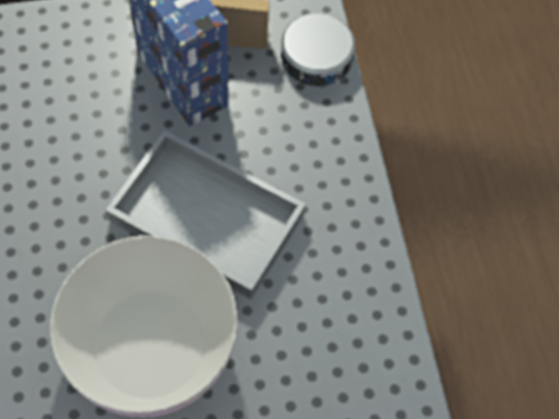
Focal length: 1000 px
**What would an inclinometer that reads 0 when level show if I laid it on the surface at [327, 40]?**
0 degrees.

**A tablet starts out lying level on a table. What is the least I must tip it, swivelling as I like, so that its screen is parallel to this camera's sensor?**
27 degrees.

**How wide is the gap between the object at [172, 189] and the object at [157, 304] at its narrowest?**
1.5 cm.

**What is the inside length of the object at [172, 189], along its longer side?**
16.6 cm.

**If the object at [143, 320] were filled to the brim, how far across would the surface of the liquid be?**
17.2 cm.

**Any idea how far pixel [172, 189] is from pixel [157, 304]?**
13.4 cm.

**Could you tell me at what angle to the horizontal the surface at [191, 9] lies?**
0 degrees.

